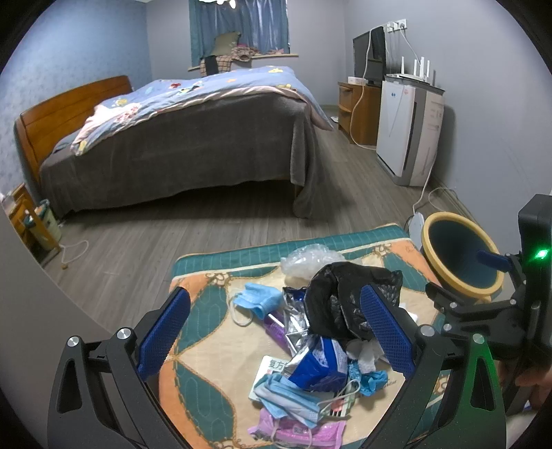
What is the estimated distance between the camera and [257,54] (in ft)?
7.696

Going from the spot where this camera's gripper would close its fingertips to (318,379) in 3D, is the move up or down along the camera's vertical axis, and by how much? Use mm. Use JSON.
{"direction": "down", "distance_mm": 121}

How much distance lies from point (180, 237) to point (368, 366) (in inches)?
31.95

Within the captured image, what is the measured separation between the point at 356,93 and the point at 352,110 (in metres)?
0.147

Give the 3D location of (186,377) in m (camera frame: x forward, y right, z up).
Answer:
(0.237, -0.133, -0.222)

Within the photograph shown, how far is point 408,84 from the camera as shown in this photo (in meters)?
0.711

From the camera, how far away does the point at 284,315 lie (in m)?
0.279

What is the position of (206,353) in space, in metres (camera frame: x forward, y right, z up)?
(0.272, -0.107, -0.192)

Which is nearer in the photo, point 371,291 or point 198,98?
point 371,291

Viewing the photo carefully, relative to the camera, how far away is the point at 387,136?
1065 millimetres

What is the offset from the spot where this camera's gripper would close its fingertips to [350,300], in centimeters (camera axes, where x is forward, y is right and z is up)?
(11.6, 9.4, -5.6)

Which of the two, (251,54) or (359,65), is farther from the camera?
(251,54)

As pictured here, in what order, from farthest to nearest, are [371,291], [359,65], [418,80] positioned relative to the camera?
[359,65]
[418,80]
[371,291]

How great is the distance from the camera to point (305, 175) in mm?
790

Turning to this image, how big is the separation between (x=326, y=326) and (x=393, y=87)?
1.231m

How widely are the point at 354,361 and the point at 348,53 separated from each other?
11.139 ft

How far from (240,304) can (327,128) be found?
74.1 centimetres

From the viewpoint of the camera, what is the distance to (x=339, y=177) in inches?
44.22

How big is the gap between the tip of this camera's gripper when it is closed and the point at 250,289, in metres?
0.234

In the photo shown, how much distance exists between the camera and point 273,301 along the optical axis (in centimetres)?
30.6

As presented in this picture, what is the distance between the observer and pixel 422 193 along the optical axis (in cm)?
89.6

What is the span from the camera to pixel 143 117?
2.284 feet

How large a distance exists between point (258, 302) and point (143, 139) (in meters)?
0.865

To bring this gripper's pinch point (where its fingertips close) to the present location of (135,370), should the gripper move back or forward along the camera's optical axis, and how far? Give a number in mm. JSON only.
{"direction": "back", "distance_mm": 84}

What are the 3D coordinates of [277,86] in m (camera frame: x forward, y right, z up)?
(0.651, 0.004, 0.515)

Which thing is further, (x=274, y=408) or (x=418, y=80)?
(x=418, y=80)

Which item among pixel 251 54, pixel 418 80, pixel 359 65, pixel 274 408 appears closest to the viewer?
pixel 274 408
